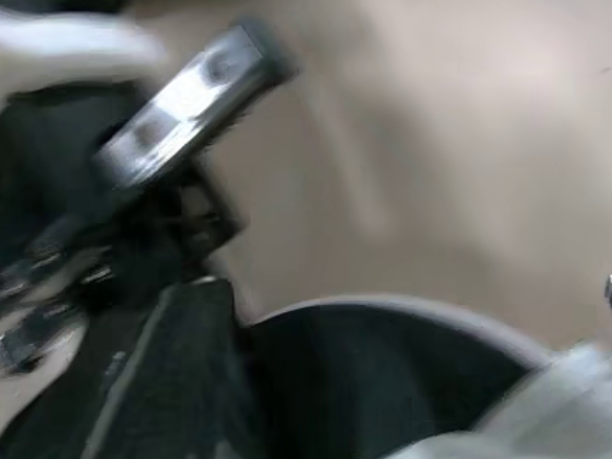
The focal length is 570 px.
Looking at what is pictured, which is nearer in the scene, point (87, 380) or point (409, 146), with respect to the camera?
point (87, 380)

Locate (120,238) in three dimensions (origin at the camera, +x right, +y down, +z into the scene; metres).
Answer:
(-0.040, 0.002, 0.128)

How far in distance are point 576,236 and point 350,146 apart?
65mm

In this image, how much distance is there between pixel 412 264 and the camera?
139 mm

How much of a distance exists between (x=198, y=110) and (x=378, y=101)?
6.1 centimetres

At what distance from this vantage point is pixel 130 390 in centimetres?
6.4

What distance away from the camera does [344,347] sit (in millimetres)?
121

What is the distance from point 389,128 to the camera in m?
0.15

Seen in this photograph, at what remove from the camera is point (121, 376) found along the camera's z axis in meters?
0.07

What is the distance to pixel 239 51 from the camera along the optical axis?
0.365 feet

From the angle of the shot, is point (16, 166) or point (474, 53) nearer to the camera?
point (16, 166)

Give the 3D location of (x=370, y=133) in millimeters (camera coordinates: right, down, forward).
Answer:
(18, -27, 155)

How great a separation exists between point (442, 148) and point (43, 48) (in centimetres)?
9.2

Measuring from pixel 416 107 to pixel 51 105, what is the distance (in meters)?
0.09

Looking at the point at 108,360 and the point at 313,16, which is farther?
the point at 313,16

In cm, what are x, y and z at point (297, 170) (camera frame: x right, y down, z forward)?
(-0.2, -1.7, 16.2)

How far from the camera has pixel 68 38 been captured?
119 millimetres

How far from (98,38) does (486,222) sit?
9.6cm

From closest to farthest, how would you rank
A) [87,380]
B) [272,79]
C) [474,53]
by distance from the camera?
1. [87,380]
2. [272,79]
3. [474,53]

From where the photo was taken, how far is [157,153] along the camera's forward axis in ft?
0.38

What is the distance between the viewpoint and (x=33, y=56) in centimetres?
11.3

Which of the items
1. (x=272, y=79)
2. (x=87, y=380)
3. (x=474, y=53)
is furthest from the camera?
(x=474, y=53)

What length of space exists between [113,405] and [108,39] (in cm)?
9.0
